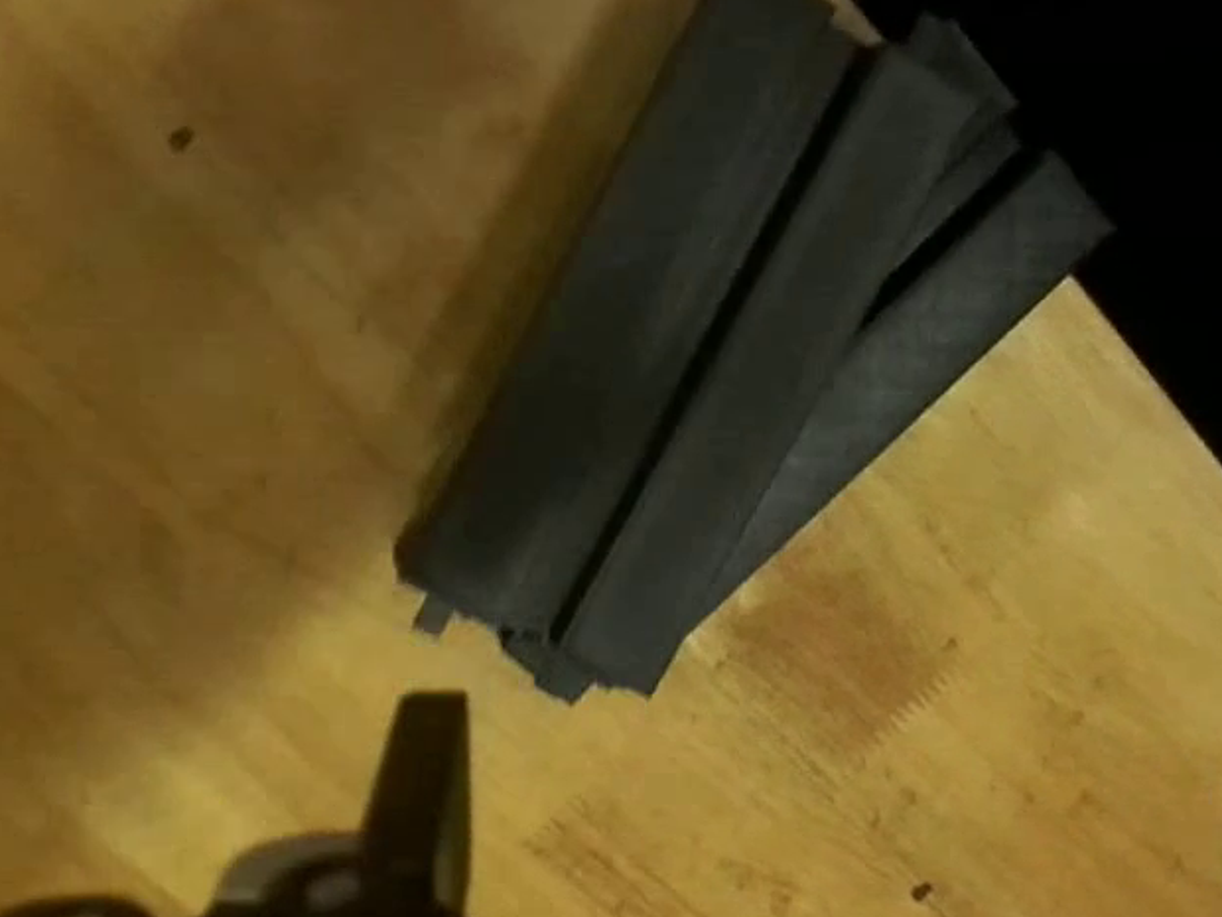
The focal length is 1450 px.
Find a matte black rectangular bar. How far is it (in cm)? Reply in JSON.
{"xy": [497, 549], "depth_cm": 35.7}
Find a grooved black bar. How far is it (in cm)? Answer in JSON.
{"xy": [1016, 253], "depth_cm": 35.3}
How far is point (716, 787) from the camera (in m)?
0.419
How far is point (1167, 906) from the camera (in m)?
0.450
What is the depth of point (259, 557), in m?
0.384
